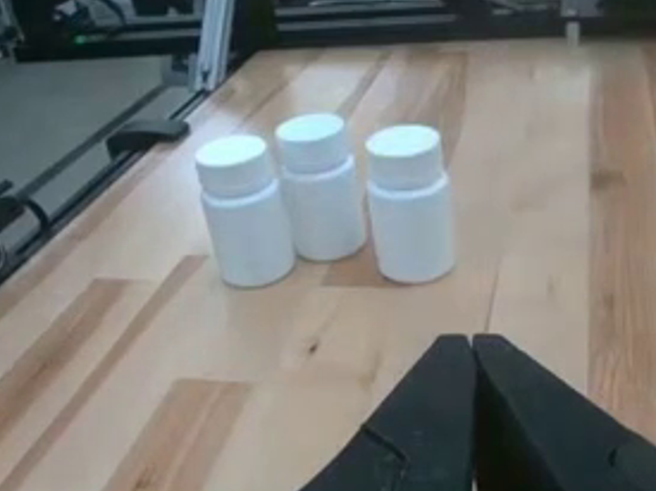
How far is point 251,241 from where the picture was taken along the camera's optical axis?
1.285ft

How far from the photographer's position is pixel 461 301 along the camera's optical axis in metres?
0.367

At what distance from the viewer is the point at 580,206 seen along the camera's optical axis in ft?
1.397

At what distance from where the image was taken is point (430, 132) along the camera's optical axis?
36.5 cm

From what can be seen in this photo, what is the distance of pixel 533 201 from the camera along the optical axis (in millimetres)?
437

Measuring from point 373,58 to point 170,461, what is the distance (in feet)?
1.581

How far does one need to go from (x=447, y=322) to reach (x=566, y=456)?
288mm

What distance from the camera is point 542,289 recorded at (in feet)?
1.192

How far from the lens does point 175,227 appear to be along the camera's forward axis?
47.9cm

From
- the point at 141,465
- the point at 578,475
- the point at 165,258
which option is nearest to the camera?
the point at 578,475

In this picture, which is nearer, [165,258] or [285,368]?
[285,368]

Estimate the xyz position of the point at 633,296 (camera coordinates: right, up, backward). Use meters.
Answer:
(0.142, -0.024, -0.348)

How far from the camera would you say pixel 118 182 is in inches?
21.64

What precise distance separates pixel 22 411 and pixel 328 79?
0.408m

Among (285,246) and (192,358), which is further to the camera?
(285,246)

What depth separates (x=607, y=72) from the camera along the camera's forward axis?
59.4 cm

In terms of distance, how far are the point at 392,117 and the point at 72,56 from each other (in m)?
0.434

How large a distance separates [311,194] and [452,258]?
7.8 centimetres

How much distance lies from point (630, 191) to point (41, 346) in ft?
1.066

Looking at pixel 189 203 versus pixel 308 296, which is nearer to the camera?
pixel 308 296

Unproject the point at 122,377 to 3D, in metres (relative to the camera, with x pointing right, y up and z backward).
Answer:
(-0.091, -0.059, -0.359)

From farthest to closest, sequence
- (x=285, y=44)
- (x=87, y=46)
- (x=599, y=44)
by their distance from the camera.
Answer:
(x=87, y=46)
(x=285, y=44)
(x=599, y=44)

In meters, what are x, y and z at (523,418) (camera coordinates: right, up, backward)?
(0.020, -0.017, -0.077)
